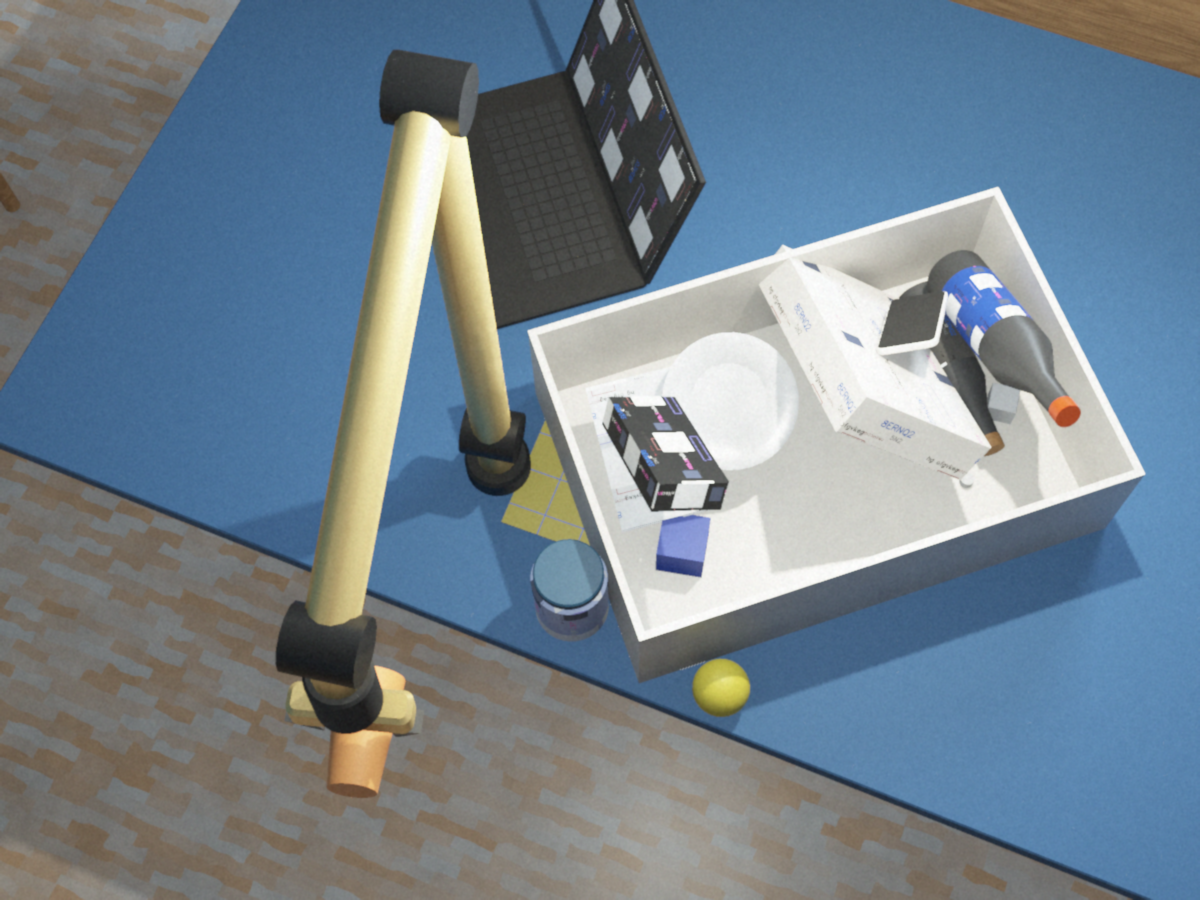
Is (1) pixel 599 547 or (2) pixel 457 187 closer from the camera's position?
(2) pixel 457 187

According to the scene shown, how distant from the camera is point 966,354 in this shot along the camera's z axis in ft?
6.644

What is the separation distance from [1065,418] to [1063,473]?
23.3 cm

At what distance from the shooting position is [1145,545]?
6.518 ft

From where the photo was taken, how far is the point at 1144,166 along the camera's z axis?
2202mm

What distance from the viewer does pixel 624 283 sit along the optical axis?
2.132 metres

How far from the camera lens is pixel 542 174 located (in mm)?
2201

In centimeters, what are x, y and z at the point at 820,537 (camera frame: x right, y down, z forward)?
(26.8, 10.6, 199.5)

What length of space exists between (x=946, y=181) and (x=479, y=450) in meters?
0.755

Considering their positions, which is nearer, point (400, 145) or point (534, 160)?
point (400, 145)

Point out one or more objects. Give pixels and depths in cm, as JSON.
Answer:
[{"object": "bottle", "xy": [1001, 332], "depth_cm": 188.4}, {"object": "plate", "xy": [736, 397], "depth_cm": 195.5}]

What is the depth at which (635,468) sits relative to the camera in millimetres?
1815

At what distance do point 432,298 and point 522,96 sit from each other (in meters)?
0.328

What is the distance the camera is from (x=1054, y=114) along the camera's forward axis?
7.344 feet

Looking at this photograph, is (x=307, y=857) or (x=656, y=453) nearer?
(x=656, y=453)

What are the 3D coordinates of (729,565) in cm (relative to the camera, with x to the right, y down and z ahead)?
(15.6, 14.0, 198.3)

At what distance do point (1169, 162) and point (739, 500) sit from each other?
0.767 meters

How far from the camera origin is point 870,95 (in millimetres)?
2256
